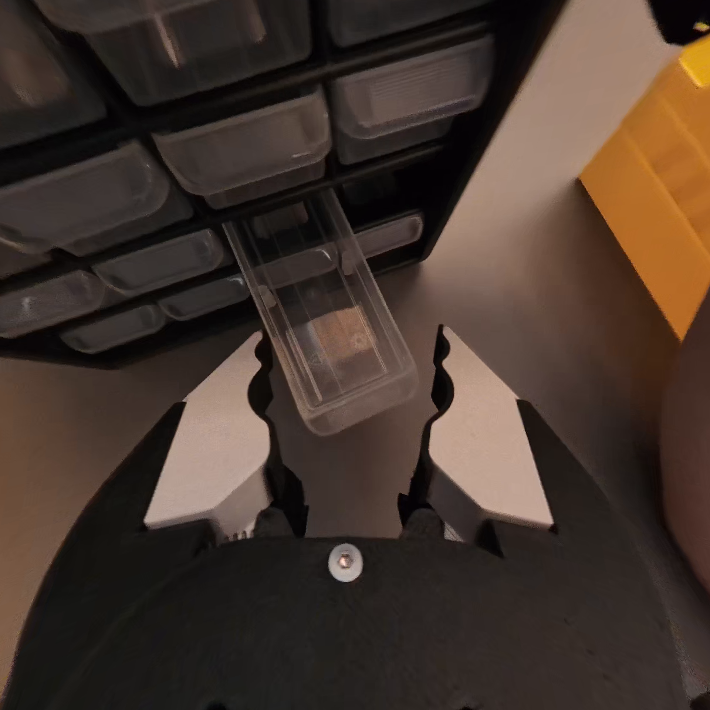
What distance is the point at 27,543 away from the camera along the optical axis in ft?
0.70

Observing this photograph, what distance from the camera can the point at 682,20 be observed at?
0.11 metres

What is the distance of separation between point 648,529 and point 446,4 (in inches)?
12.74

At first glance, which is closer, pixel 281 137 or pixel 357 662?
pixel 357 662

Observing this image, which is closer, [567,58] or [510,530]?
[510,530]

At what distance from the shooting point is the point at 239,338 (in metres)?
0.24

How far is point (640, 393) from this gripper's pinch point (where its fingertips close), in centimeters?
24.2

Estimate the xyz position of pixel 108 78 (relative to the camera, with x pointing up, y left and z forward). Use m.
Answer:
(0.071, 0.063, 0.076)

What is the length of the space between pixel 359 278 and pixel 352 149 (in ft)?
0.21

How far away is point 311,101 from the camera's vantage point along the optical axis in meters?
0.10

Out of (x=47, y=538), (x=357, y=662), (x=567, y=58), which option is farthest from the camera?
(x=567, y=58)

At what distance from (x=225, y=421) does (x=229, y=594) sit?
0.04 meters

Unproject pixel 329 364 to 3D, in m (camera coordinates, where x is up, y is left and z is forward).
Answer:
(-0.006, 0.017, 0.196)

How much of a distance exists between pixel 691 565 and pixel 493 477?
0.915ft

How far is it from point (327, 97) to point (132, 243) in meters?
0.10

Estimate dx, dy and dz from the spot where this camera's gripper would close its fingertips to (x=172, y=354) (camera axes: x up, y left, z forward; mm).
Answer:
(-14, 143, 83)

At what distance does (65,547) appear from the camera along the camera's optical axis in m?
0.06

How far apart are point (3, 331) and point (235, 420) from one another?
0.15 meters

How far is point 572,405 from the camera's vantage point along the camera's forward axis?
0.23 meters

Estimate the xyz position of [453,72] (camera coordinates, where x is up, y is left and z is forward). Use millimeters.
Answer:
(96, -33, 101)

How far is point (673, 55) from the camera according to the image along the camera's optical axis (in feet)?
0.92

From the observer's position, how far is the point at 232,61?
8.2 centimetres

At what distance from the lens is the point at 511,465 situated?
0.07 meters

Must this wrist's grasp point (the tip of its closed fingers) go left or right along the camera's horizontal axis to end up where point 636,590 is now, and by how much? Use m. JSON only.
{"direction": "right", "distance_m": 0.048}

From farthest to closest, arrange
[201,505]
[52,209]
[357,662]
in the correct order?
[52,209]
[201,505]
[357,662]

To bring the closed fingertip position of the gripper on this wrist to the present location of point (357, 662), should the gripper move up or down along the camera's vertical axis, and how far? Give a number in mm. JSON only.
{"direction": "down", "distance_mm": 56}

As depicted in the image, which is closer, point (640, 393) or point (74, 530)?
point (74, 530)
